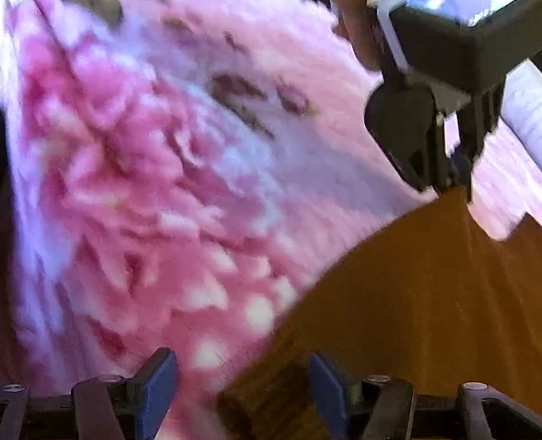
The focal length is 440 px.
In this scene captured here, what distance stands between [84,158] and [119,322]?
0.276ft

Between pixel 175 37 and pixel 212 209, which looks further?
pixel 175 37

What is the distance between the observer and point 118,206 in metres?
0.187

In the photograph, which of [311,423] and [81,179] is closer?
[311,423]

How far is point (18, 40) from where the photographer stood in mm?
234

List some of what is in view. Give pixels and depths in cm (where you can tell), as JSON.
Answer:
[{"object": "blanket", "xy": [135, 176], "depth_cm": 20.2}, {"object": "cardigan", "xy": [448, 305]}]

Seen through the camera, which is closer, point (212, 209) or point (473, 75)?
point (473, 75)

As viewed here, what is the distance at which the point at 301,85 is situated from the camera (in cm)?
36.4

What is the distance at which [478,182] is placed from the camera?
47.9cm

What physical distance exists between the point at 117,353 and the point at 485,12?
0.194 metres

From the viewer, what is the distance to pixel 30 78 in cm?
21.4

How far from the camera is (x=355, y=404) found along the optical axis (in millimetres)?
92

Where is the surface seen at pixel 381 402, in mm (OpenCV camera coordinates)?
(23, 37, 82)

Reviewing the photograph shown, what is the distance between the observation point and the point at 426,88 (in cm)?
19.4

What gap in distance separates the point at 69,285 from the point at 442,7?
0.623 ft

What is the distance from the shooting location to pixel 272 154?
271 mm

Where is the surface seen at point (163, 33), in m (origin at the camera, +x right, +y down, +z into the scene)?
(-0.078, -0.139, 0.296)

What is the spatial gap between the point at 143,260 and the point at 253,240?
5.9 centimetres
